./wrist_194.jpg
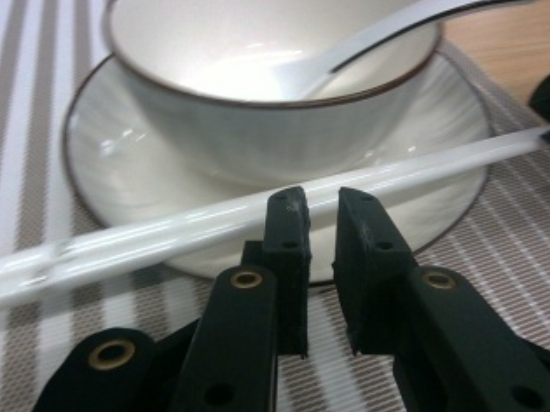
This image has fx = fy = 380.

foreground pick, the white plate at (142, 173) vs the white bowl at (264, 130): the white bowl
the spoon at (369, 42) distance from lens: 135mm
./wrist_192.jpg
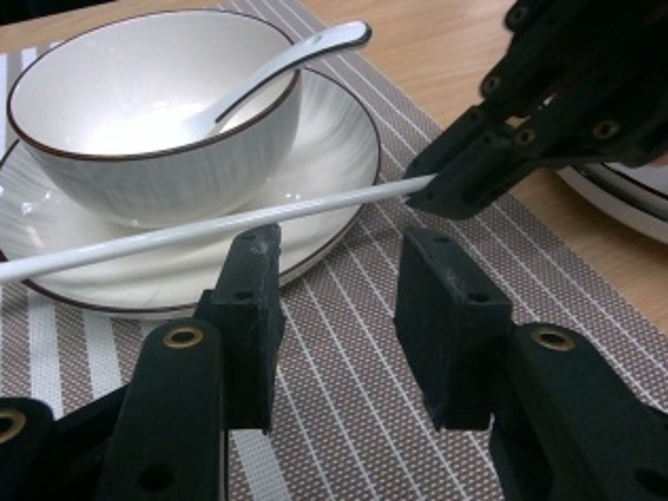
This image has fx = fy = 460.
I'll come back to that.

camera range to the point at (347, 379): 171mm
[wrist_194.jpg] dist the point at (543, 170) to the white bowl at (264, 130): 156mm
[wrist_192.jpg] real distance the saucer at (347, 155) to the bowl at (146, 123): 99mm
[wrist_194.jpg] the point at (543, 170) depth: 182mm
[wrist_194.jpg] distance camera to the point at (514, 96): 218mm
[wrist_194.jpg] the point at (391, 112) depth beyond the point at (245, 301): 54mm
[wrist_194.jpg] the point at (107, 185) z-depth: 152mm
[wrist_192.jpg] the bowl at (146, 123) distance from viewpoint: 213mm
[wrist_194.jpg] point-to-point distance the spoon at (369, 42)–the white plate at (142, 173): 108mm
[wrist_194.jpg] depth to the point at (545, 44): 253mm
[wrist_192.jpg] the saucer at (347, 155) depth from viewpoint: 233mm
